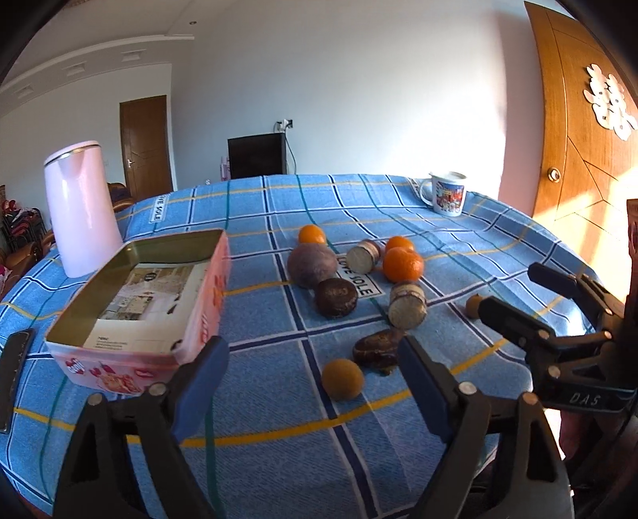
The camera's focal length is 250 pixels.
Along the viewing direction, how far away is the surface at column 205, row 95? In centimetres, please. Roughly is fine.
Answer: 222 centimetres
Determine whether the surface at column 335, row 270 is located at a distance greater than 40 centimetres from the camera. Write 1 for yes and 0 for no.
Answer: 0
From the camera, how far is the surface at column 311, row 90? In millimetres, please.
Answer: 1368 millimetres
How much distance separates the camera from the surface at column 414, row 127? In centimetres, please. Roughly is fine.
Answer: 108 centimetres
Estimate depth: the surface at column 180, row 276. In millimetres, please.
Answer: 268 millimetres
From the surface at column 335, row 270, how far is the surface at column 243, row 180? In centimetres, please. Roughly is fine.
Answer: 38 centimetres
